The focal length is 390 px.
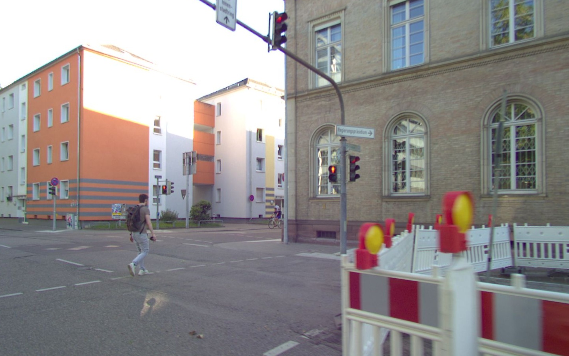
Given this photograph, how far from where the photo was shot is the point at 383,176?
14.3 metres

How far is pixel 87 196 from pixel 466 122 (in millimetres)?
23279

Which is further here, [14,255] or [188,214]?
[188,214]

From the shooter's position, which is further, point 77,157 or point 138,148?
point 138,148

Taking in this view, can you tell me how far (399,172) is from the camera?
1420 centimetres

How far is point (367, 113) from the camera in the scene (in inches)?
582

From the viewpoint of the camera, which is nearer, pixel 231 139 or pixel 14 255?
pixel 14 255

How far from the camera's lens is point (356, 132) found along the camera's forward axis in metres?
13.0

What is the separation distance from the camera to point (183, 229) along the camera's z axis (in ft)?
88.9

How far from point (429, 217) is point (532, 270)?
12.2 feet

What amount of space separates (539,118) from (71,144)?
26.8 metres

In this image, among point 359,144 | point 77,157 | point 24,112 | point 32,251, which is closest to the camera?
point 32,251

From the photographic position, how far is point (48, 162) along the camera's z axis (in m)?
29.1

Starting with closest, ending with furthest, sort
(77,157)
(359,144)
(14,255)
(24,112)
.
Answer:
1. (14,255)
2. (359,144)
3. (77,157)
4. (24,112)

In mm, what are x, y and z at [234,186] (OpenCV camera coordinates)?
(-4653, 779, 36361)

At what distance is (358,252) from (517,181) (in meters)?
5.10

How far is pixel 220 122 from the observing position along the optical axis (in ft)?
125

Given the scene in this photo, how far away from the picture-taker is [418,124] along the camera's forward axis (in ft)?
45.5

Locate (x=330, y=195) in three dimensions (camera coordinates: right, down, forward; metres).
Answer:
(1.87, 0.72, 16.64)

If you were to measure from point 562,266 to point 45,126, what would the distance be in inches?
1293

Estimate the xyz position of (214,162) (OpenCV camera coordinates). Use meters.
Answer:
(-7.00, -1.50, 38.59)

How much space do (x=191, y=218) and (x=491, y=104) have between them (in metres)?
21.8

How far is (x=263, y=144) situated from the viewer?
3778 cm
